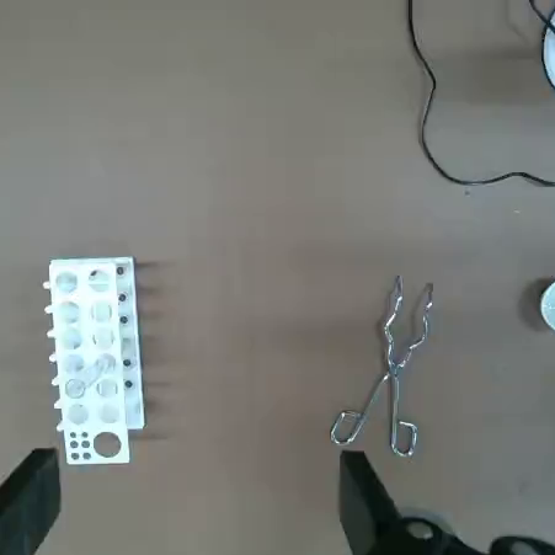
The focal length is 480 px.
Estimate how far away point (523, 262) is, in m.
0.584
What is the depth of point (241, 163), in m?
0.567
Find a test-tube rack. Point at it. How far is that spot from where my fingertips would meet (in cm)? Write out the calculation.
Where the fingertips would meet: pixel (203, 457), depth ≈ 15.6 cm
Test-tube rack: pixel (94, 359), depth ≈ 50.8 cm
Ahead = object depth - fingertip depth = 50.8 - 15.6 = 35.2 cm
Right of the fingertips ≈ -13.5 cm
Down from the fingertips ≈ 1.1 cm
Total distance = √(ahead² + right² + down²) = √(35.2² + (-13.5)² + 1.1²) = 37.7 cm
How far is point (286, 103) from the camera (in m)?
0.556
